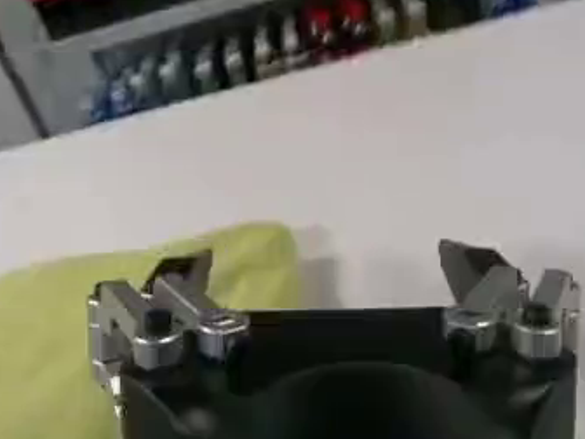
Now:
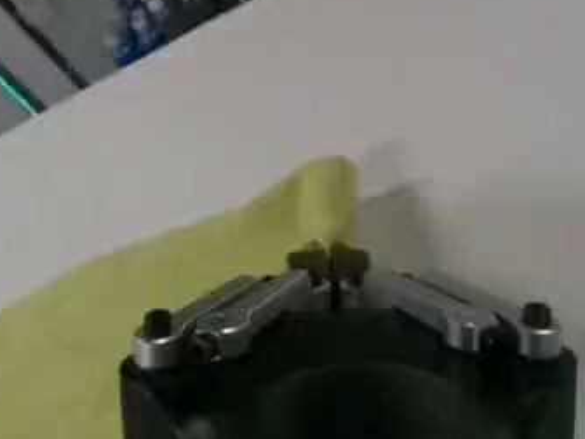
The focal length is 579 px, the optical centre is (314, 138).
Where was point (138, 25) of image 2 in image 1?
[116, 95]
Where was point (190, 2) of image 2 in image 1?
[170, 86]
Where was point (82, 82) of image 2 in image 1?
[47, 133]
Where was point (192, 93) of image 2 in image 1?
[167, 153]
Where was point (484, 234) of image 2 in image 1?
[390, 292]
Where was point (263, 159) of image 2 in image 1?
[221, 214]
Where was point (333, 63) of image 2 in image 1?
[295, 150]
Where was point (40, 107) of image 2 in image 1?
out of view
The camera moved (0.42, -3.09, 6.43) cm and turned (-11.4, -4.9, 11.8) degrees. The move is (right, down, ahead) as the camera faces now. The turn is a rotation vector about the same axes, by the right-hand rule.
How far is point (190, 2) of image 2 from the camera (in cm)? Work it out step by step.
Same point in image 1: (170, 86)
Lens distortion: small
Without the rotation = (170, 86) rotated by (11.4, 4.9, -11.8) degrees = (198, -4)
Disparity in x = 198 - 190 = 8 px, too small to triangulate
Depth ~ 124.8 cm
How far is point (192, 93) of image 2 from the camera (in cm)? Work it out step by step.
Same point in image 1: (167, 153)
Lens distortion: small
Without the rotation = (167, 153) rotated by (11.4, 4.9, -11.8) degrees = (212, 63)
Disparity in y = 63 - 93 = -30 px
Pixels from centre = 63 - 138 = -75 px
Depth = (focal length * move down - pixels from centre * move ahead) / disparity = (579 * (-3.09) - (-75) * 6.43) / (-30) = (-1789.11 - (-482.25)) / (-30) = -1306.86 / (-30) = 43.6 cm
